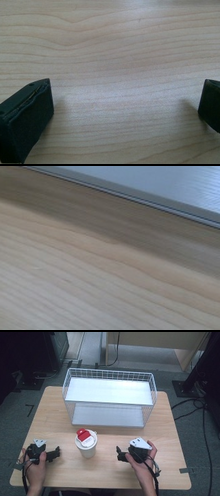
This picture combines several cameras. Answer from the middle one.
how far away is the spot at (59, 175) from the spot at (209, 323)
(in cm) Looks like 19 cm.
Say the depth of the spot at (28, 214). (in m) Roughly 0.24 m from the viewpoint.
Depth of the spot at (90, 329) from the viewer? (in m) The camera is 0.17 m from the spot at (90, 329).
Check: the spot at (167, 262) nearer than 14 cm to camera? no
